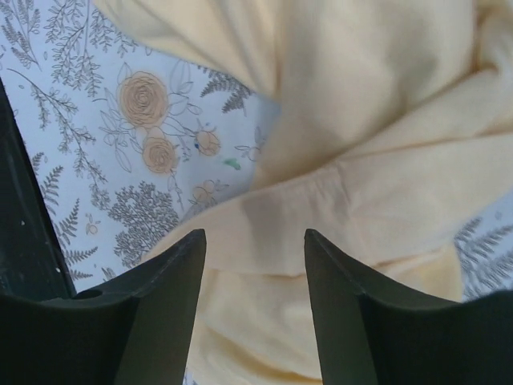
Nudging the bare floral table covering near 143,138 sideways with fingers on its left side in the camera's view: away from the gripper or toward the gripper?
toward the gripper

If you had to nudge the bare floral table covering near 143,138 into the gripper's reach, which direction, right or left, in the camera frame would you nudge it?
right

